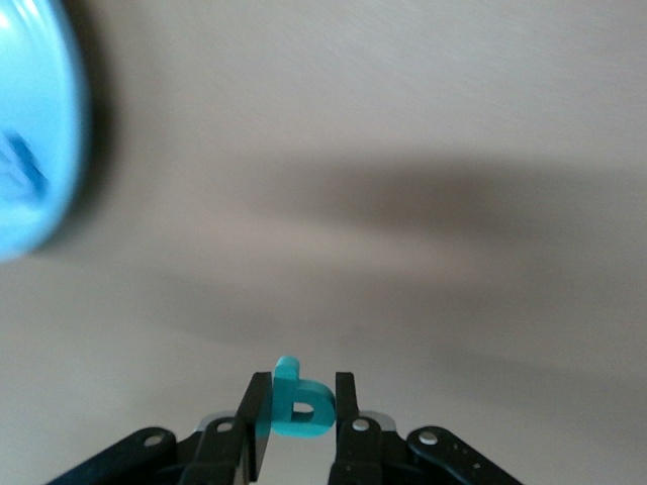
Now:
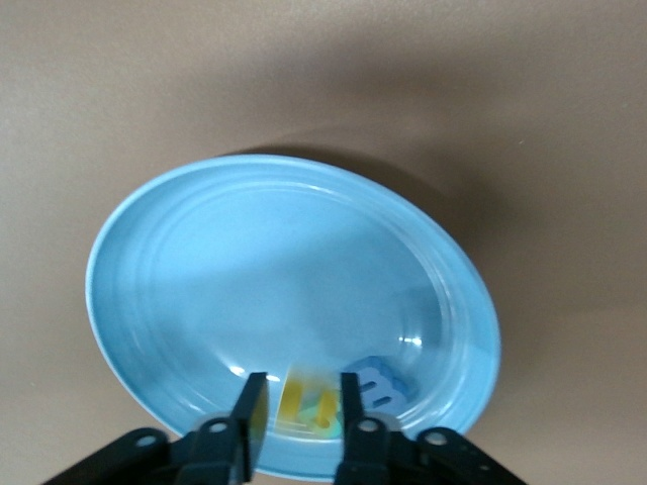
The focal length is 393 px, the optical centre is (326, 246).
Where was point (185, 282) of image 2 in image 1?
out of view
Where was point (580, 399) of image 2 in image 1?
[183, 246]
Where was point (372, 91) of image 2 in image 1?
out of view
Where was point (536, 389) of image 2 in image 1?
[149, 222]
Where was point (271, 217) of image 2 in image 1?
out of view
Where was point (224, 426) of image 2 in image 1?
on the gripper
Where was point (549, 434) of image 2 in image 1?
[159, 283]
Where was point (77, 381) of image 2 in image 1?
out of view
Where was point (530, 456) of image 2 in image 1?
[144, 306]
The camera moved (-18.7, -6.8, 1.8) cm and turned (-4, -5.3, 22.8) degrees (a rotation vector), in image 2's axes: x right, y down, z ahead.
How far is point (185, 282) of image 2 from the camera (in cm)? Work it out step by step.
Match in image 1: out of view, so can't triangulate
Depth by eye ≈ 19.4 cm
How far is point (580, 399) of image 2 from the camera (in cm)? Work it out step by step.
Match in image 1: (183, 246)
Lens distortion: small
Without the rotation = (183, 246) rotated by (4, 5.3, -22.8) degrees = (228, 266)
Disparity in x = 228 − 580 = -352 px
Pixels from centre = 228 − 326 = -98 px
Depth = (focal length × move right − pixels from centre × move ahead) ÷ disparity = (393 × (-18.7) − (-98) × 1.8) ÷ (-352) = (-7349.1 − (-176.4)) ÷ (-352) = -7172.7 ÷ (-352) = 20.4 cm
